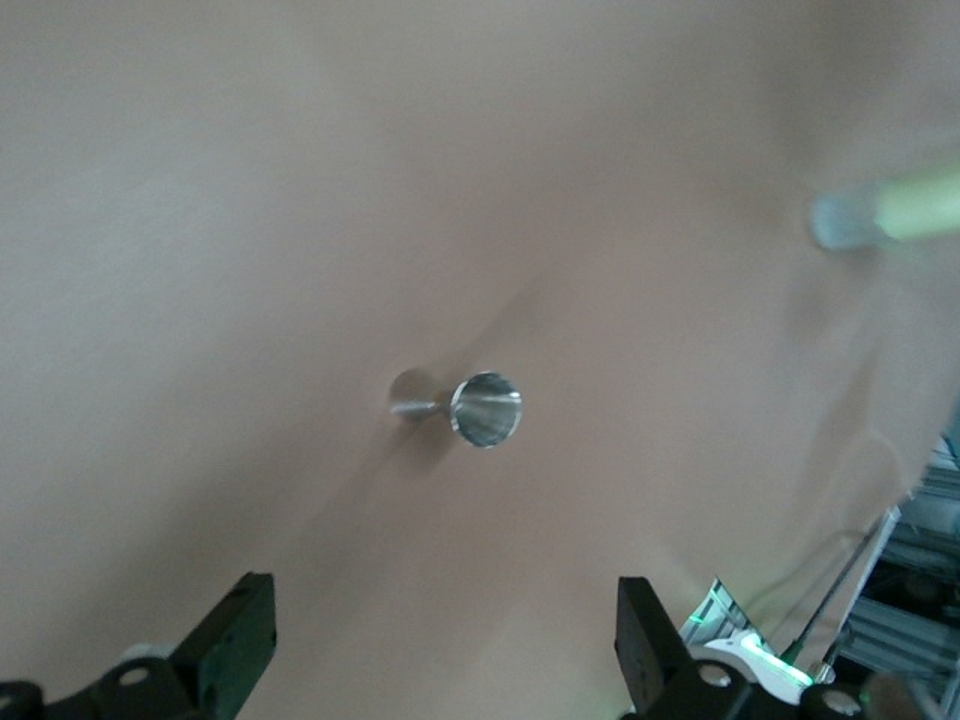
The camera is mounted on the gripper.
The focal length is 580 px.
Measured along the approach axis, the fingertips are short of the jigger seen at column 468, row 408 by 21.2 cm.
